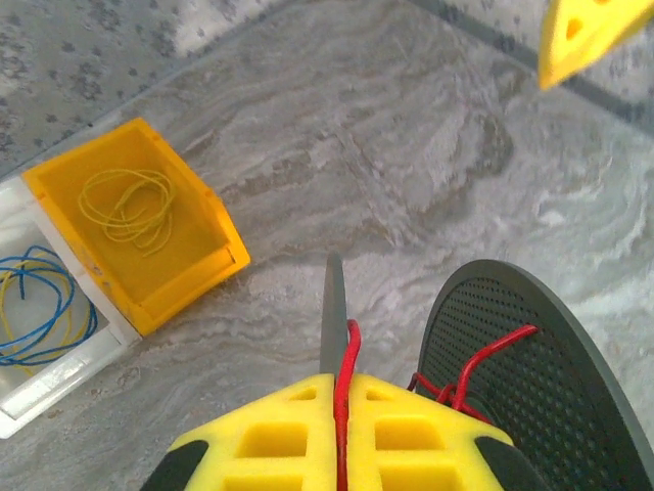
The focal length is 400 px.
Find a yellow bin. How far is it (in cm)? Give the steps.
Pixel: (189, 286)
Opposite edges: (82, 145), (192, 302)
Size in pixels = sqrt((192 - 82)^2 + (302 - 145)^2) = 192 px
True size ≈ 18.5 cm
Distance from the camera = focal length * true size / size in pixels = 400 * 18.5 / 192 = 38.5 cm
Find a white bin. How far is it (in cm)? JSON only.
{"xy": [56, 394], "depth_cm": 32.3}
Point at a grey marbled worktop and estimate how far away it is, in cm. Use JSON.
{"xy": [409, 153], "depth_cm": 51.6}
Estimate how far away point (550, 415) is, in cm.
11.1
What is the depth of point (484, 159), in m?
0.524
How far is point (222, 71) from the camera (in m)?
0.558
